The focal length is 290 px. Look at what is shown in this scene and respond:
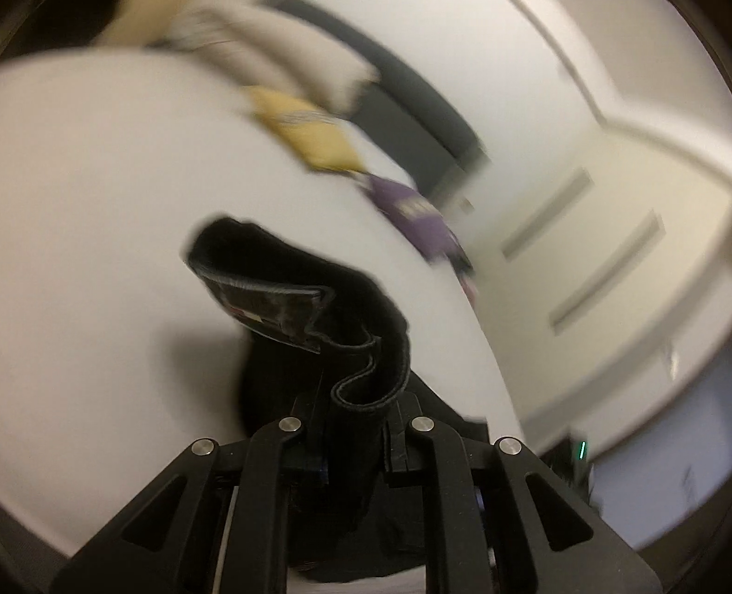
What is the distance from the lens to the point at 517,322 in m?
1.996

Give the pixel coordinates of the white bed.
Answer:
(109, 206)

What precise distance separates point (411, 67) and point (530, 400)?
8.542 feet

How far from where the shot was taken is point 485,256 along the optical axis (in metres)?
2.600

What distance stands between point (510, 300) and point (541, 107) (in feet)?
6.218

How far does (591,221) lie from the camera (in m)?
1.767

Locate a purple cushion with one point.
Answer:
[416,215]

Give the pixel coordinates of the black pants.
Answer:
(295,294)

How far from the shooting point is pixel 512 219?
2.543 meters

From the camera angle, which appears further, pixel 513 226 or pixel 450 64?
pixel 513 226

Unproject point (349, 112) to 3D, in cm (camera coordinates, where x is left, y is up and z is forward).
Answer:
(10.8, 138.2, 184.2)

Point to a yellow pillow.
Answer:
[304,127]

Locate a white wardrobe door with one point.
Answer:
(620,206)

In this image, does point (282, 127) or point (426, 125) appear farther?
point (426, 125)

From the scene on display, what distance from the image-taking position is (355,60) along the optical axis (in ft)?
4.310

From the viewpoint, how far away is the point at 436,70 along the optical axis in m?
1.759

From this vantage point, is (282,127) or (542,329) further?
(542,329)

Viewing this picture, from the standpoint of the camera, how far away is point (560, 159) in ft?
7.289

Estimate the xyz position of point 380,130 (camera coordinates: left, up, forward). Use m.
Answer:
(-0.121, 1.285, 1.959)

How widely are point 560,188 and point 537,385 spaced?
1.869m

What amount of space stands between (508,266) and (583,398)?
130.3 cm

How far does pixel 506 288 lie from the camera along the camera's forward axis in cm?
223.3
